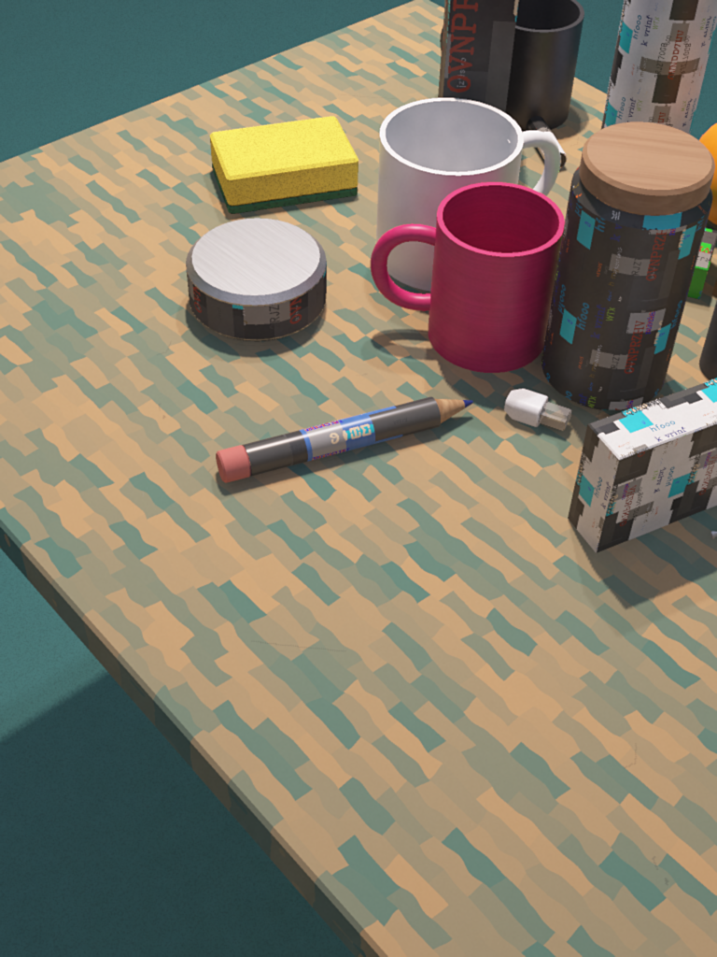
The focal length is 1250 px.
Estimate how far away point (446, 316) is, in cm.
72.3
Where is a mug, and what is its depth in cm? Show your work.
Position in the image: (480, 286)
Opposite edges: (371, 257), (553, 287)
Size in pixels = √((553 - 371)² + (287 - 257)²) = 184 px
Actual size ≈ 10.6 cm
Depth = focal length × actual size / size in pixels = 1250 × 10.6 / 184 = 72.0 cm
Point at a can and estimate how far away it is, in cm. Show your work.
Position in the image: (257, 279)
Opposite edges: (187, 279), (326, 279)
Size in pixels = 326 - 187 = 139 px
Actual size ≈ 8.3 cm
Depth = focal length × actual size / size in pixels = 1250 × 8.3 / 139 = 74.6 cm
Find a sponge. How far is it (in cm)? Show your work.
Position in the image: (284, 164)
Opposite edges: (214, 174), (355, 154)
Size in pixels = √((355 - 214)² + (174 - 154)²) = 142 px
Actual size ≈ 9.8 cm
Depth = focal length × actual size / size in pixels = 1250 × 9.8 / 142 = 86.3 cm
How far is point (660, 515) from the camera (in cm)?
64.6
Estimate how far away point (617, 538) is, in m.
0.641
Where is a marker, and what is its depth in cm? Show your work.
Position in the image: (335, 437)
Opposite edges: (217, 467), (472, 402)
Size in pixels = √((472 - 217)² + (467 - 402)²) = 263 px
Actual size ≈ 15.0 cm
Depth = focal length × actual size / size in pixels = 1250 × 15.0 / 263 = 71.3 cm
